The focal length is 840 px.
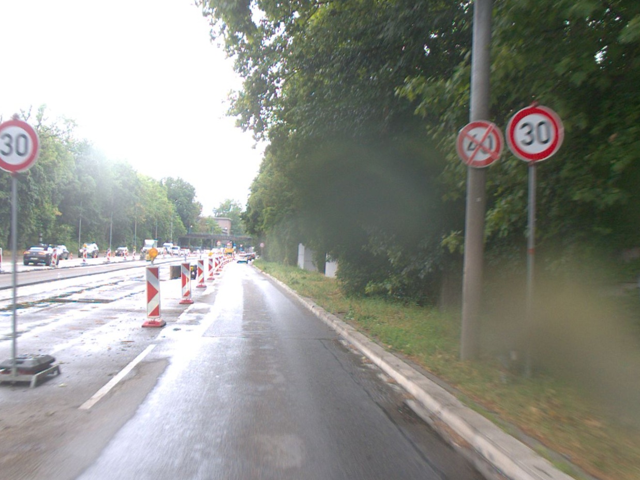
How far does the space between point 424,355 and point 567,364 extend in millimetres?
2035

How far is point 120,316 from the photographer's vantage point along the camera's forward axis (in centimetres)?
1977

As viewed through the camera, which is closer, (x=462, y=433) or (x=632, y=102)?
(x=462, y=433)

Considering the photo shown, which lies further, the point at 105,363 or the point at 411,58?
the point at 411,58

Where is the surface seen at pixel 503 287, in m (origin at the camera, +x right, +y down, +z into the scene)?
(3.94, 0.99, 18.19)

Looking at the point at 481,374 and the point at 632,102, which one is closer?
the point at 481,374

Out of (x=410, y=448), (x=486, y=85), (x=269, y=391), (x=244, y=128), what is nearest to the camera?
(x=410, y=448)

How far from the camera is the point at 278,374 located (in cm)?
1090

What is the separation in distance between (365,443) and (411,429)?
644mm

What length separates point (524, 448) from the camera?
6213 mm

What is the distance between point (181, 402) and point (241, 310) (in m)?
14.3

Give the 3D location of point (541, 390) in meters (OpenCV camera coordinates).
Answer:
(2.23, 1.44, 8.48)

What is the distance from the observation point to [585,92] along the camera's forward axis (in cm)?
1264

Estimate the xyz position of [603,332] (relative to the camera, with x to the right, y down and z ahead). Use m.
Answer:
(4.10, 1.28, 12.28)

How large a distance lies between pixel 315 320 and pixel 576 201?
28.5ft

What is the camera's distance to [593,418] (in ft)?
23.6

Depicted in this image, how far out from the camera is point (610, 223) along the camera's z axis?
1220 cm

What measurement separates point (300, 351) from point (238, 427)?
6.11 meters

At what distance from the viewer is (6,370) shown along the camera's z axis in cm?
967

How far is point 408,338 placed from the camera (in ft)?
45.2

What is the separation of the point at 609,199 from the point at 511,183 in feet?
5.06

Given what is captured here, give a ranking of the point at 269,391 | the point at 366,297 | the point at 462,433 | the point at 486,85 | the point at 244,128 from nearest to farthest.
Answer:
the point at 462,433, the point at 269,391, the point at 486,85, the point at 366,297, the point at 244,128

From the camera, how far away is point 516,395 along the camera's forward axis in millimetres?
8290
